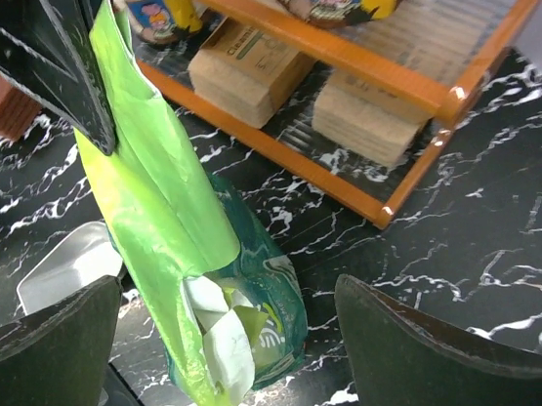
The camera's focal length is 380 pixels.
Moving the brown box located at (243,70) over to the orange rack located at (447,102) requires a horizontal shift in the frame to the right.
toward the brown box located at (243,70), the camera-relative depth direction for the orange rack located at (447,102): farther
